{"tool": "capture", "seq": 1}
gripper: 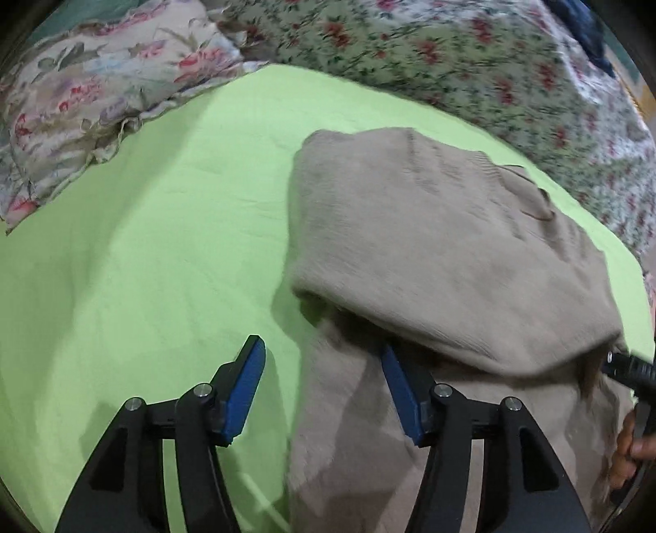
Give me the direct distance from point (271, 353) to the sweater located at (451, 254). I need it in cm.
11.9 cm
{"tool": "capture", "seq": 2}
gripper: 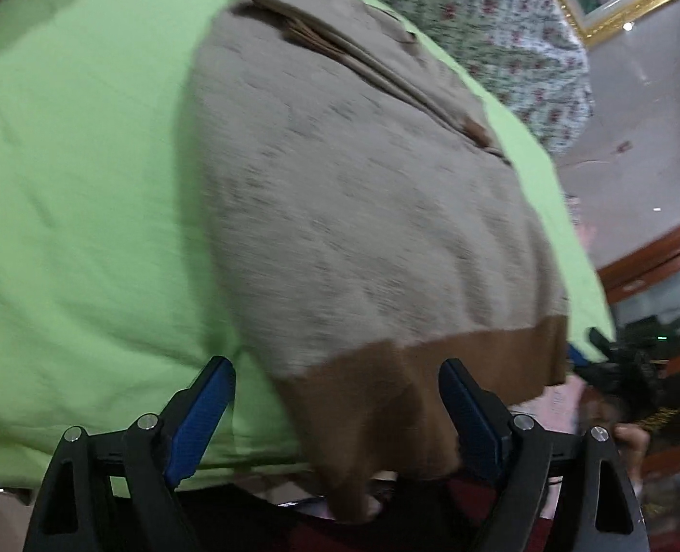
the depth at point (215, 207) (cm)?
11.9 cm
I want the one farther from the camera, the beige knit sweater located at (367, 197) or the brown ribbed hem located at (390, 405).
The beige knit sweater
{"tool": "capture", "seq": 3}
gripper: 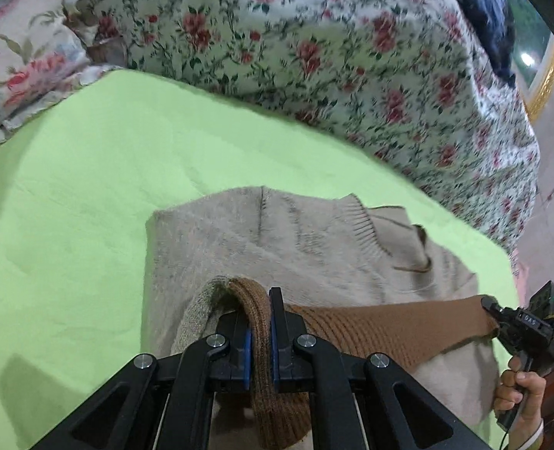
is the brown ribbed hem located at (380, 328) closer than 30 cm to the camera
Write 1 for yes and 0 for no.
1
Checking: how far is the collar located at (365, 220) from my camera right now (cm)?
22.7 cm
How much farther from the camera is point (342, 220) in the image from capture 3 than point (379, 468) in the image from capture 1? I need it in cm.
12.4 cm
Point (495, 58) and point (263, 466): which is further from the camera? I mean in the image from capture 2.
Point (495, 58)
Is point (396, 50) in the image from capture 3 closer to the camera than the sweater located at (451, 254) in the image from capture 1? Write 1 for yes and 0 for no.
0
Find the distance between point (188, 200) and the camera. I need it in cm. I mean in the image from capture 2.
11.5 cm
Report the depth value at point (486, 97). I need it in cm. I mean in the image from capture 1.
27.1 cm
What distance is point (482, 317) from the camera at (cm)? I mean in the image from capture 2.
20.8 cm
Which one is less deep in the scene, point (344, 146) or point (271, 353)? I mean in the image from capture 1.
Point (271, 353)
